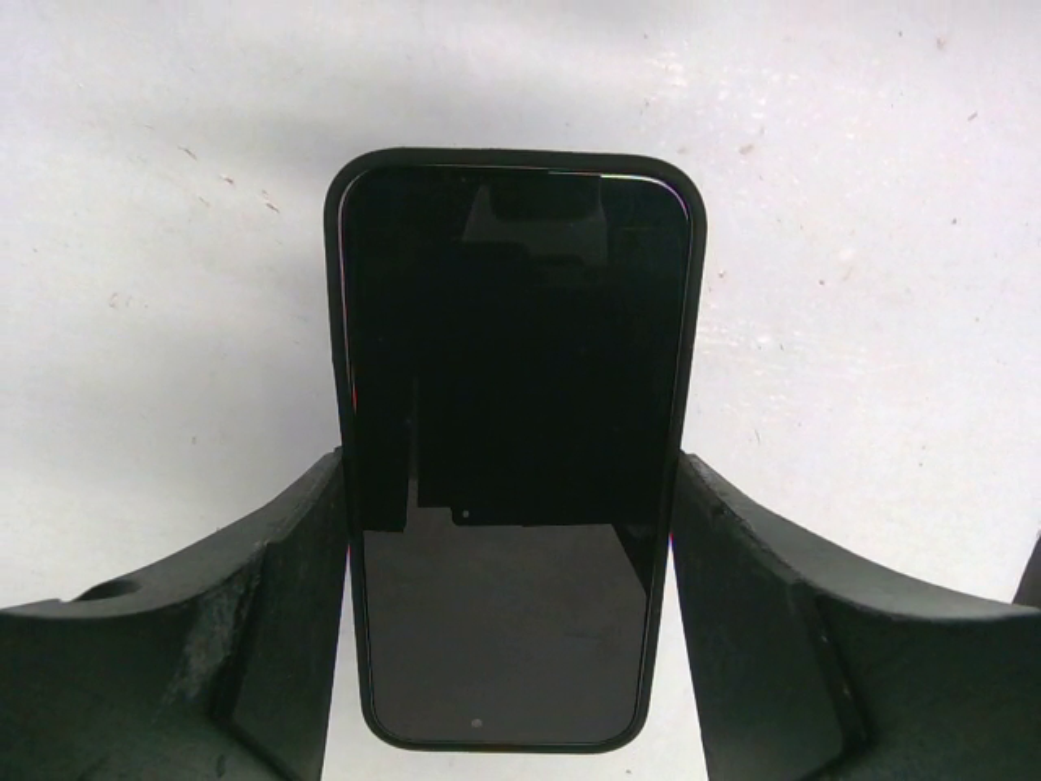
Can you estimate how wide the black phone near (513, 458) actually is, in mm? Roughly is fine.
74mm.
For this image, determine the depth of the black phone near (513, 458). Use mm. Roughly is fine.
139mm.
